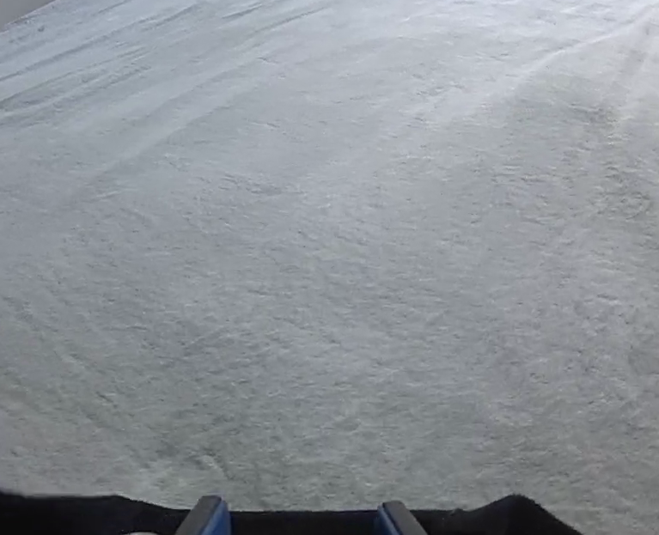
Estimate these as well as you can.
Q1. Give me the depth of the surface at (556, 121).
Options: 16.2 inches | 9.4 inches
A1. 16.2 inches

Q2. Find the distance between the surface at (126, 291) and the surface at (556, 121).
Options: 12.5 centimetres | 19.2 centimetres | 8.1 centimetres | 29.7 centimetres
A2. 29.7 centimetres

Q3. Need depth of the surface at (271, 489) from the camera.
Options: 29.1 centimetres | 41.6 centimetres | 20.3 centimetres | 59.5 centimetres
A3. 20.3 centimetres

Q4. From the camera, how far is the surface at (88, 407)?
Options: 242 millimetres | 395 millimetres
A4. 242 millimetres

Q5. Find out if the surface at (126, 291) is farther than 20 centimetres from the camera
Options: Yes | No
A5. Yes

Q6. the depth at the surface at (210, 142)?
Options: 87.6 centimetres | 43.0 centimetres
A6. 43.0 centimetres

